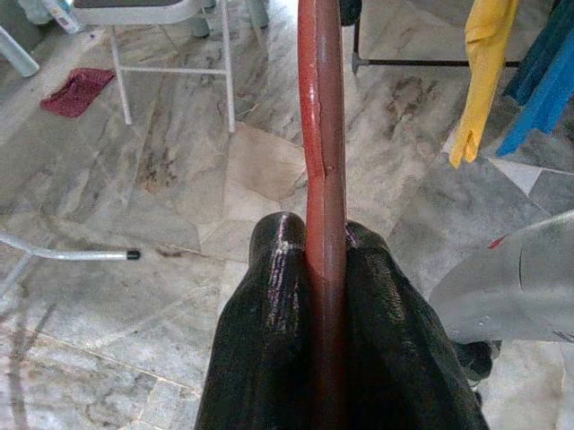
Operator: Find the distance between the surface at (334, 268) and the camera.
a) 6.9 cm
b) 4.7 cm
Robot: a)
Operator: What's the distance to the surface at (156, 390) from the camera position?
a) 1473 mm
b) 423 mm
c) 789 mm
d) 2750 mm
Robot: c)
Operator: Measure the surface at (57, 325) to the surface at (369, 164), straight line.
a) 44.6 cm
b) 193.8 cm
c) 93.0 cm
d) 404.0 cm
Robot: c)
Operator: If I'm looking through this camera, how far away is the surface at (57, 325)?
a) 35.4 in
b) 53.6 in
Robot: a)
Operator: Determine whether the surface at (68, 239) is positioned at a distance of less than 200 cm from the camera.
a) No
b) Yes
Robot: b)
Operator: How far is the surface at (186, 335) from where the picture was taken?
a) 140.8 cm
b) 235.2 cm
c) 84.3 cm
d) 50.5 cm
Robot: c)
